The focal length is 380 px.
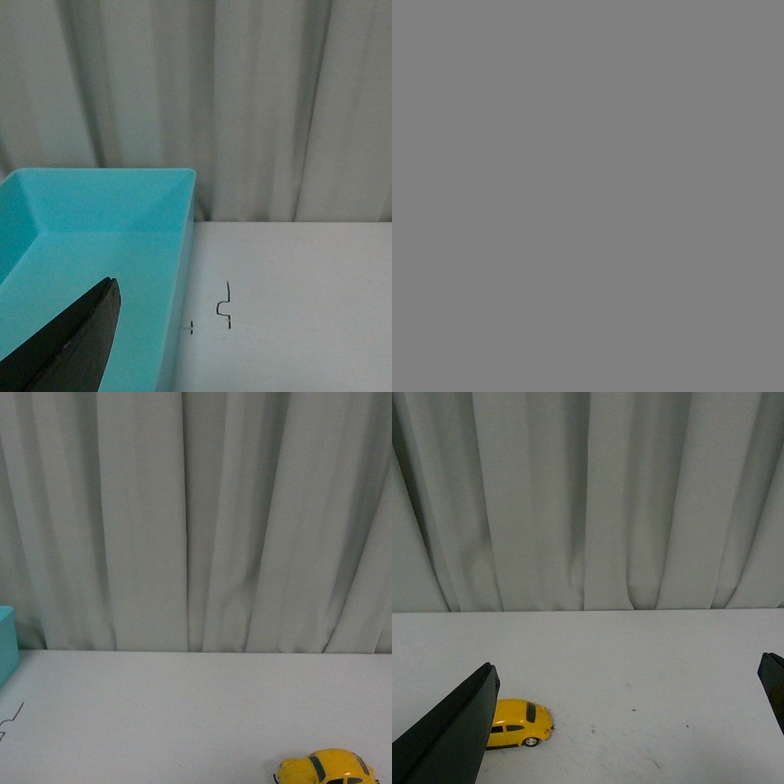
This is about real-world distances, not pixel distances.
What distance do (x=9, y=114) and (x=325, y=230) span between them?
455 mm

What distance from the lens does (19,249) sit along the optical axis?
0.52 m

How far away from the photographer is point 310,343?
38.1 cm

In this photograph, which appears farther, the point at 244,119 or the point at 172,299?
the point at 244,119

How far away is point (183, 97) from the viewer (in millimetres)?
469

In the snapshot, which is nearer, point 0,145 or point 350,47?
point 350,47

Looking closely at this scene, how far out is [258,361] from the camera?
366 mm

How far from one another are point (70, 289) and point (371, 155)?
0.42 metres

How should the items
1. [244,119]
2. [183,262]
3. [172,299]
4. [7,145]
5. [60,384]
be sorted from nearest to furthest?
[60,384] → [172,299] → [183,262] → [244,119] → [7,145]

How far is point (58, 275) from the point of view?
1.593ft

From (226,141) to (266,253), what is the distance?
0.519ft

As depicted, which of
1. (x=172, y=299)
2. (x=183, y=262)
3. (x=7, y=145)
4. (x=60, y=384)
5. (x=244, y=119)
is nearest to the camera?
(x=60, y=384)

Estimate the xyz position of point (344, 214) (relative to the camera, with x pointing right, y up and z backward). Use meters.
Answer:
(0.224, -0.027, -0.550)

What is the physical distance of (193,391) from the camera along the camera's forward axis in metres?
0.34

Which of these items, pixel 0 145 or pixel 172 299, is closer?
pixel 172 299

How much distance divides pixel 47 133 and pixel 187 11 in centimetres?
23.3

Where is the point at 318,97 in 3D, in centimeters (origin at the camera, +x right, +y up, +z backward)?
(14.8, 11.9, -44.6)

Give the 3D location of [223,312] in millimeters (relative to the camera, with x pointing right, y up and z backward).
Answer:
(31, -131, -421)

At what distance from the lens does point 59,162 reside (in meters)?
0.53

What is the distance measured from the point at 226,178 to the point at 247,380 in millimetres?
265

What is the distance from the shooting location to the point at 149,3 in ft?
1.32

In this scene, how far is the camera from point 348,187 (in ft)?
1.70

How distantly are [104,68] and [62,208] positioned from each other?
200mm
